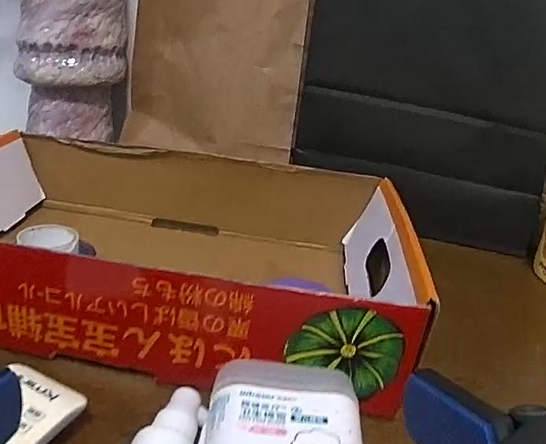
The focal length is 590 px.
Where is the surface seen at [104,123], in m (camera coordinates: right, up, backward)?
(-0.201, 0.119, -0.678)

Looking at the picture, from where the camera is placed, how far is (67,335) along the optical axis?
0.297 m

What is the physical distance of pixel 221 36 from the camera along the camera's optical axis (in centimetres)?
62.1

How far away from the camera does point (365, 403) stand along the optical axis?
299mm

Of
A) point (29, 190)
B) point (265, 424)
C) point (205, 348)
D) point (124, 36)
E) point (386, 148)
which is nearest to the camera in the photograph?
point (265, 424)

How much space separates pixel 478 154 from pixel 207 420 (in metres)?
0.420

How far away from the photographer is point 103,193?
513 mm

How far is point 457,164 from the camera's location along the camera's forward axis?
562 mm

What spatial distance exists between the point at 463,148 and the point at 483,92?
59mm

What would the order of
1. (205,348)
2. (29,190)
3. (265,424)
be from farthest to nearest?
(29,190) > (205,348) > (265,424)

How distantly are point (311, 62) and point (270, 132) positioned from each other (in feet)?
0.320

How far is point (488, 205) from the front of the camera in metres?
0.564

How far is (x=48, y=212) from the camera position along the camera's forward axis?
505 mm

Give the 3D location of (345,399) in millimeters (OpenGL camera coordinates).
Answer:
(32, -76, -245)

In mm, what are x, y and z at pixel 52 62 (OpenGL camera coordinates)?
(-242, 180, -603)

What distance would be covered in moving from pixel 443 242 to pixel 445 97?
146 mm

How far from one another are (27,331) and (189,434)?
119 millimetres

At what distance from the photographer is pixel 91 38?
0.608 meters

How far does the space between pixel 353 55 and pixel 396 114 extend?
70mm

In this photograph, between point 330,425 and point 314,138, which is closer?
point 330,425

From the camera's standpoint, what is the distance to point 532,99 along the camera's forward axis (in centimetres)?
52.6

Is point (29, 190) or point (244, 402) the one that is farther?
point (29, 190)

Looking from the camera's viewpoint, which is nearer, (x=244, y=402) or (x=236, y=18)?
(x=244, y=402)
